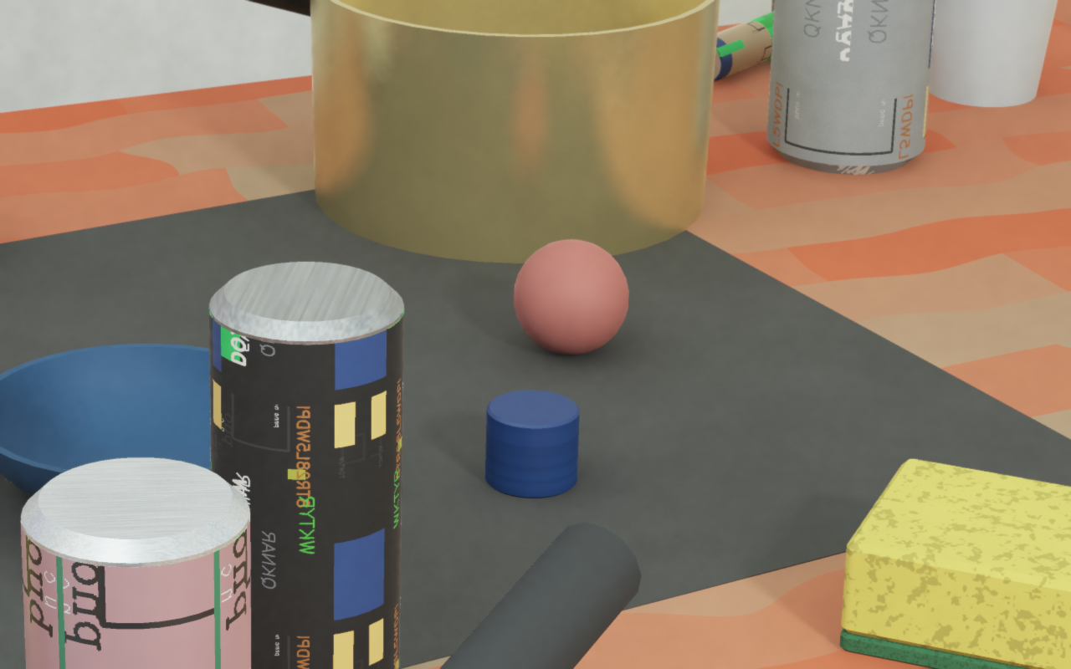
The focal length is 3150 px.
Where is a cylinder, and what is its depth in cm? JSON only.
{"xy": [532, 444], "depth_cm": 104.6}
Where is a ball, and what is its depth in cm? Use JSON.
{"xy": [571, 297], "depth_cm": 114.6}
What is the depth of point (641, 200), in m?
1.27
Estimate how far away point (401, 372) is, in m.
0.86
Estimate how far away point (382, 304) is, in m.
0.85
